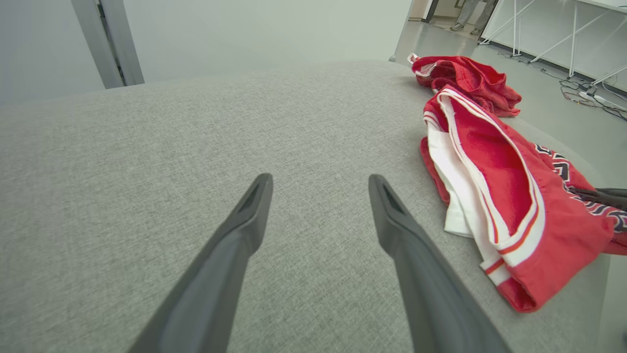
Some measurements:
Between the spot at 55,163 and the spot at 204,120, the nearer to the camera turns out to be the spot at 55,163.
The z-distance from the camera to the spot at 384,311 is 13.2 centimeters.
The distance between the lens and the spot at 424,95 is 38.3 centimeters.
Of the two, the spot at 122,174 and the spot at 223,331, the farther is the spot at 122,174.
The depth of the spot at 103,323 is 10.2 centimeters.
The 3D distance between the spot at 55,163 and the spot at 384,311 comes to 24.1 centimeters.
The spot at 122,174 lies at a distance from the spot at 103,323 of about 9.8 centimeters.
